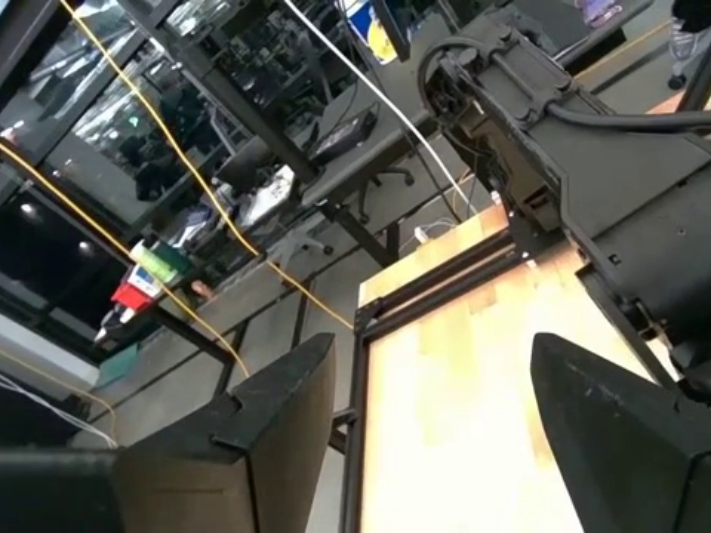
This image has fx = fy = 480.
(1) Tell me the distance between the camera and the point at column 135, row 159. No need to be exact.
Solution: 13 feet
(2) Estimate how far from the lens the point at column 265, row 197 is. No need to be exact.
Solution: 7 feet
(3) Tell me how far into the scene the point at column 446, row 46 sits, measured from the camera. No need to be exact.
Solution: 1 foot
(4) What's farther from the viewpoint: the point at column 296, row 295 or the point at column 57, row 324?
Solution: The point at column 57, row 324
(5) Which sits in front relative to the camera, the point at column 199, row 36 or the point at column 495, row 27?
Solution: The point at column 495, row 27
